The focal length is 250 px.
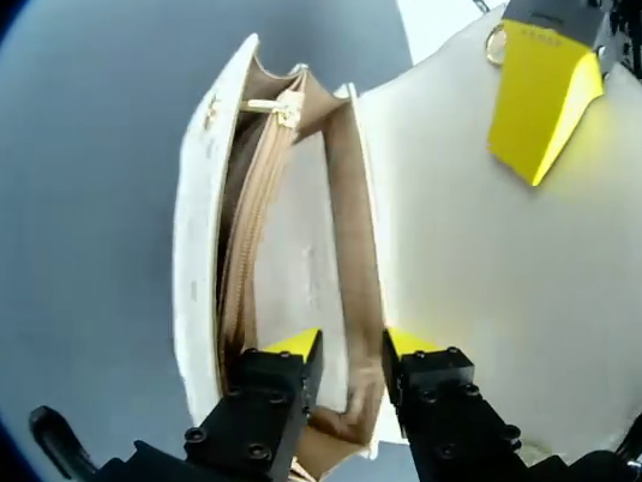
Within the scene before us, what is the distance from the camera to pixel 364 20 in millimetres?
310

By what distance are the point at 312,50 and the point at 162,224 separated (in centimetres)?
26.0

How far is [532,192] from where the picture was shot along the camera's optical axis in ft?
0.180

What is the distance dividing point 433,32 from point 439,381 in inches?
20.41

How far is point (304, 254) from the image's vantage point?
0.162 m

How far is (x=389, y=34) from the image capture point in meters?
0.343

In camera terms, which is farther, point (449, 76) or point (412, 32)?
point (412, 32)

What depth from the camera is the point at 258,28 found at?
0.215 meters

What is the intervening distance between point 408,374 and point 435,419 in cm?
2.0

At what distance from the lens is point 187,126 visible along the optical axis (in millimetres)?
182

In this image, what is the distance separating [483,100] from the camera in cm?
6.4

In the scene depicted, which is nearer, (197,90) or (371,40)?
(197,90)

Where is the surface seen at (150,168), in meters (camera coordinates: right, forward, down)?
(-0.139, 0.166, -0.056)

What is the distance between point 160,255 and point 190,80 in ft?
0.517

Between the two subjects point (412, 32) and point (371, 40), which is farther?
point (412, 32)

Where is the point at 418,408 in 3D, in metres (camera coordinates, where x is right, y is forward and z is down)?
(0.027, 0.060, 0.050)

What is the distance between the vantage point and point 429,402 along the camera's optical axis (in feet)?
0.197
